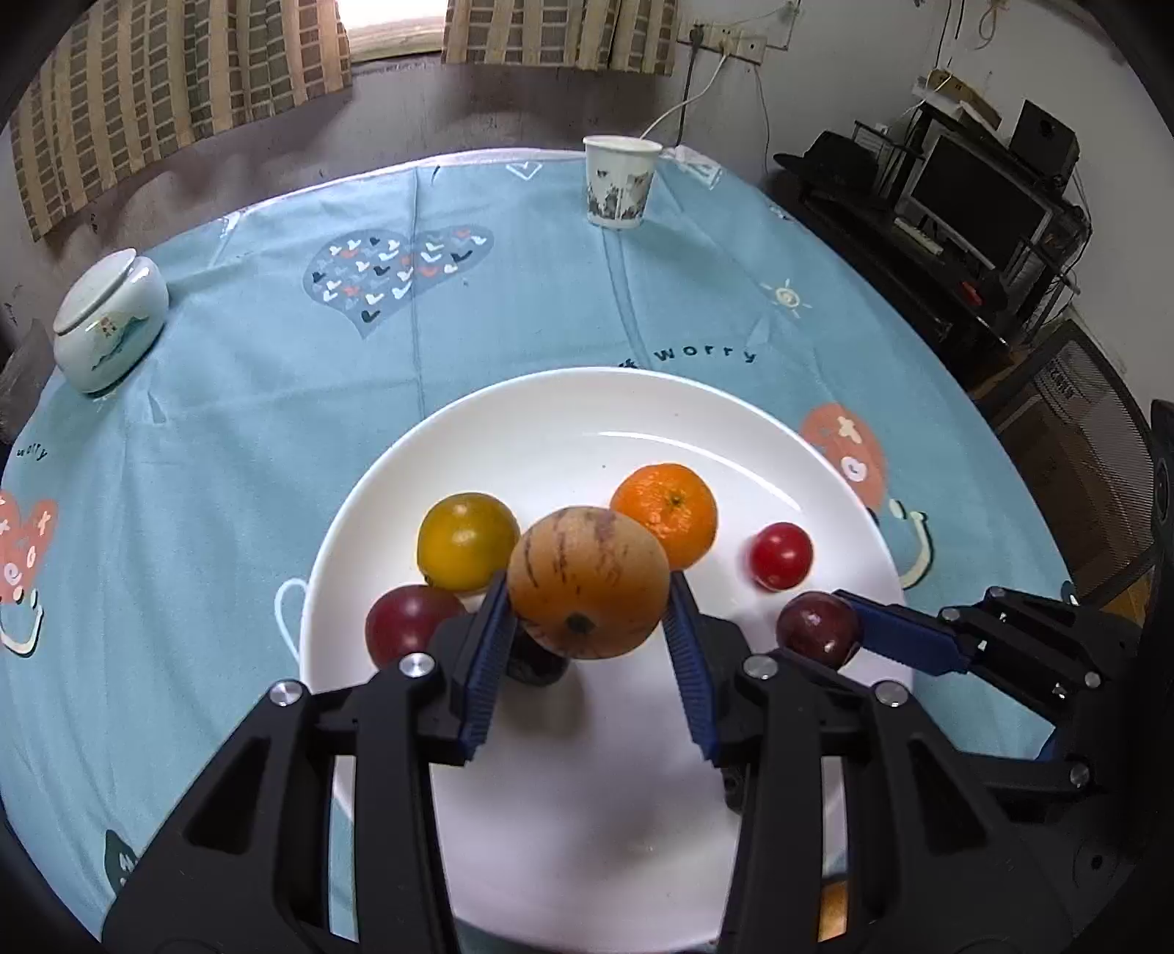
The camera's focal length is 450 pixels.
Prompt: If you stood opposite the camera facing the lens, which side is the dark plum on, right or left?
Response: left

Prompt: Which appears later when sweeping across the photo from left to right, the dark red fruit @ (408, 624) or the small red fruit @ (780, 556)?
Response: the small red fruit

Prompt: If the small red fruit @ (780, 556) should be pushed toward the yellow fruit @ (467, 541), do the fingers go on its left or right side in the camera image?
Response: right

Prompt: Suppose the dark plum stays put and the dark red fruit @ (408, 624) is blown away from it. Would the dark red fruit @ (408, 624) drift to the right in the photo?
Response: no

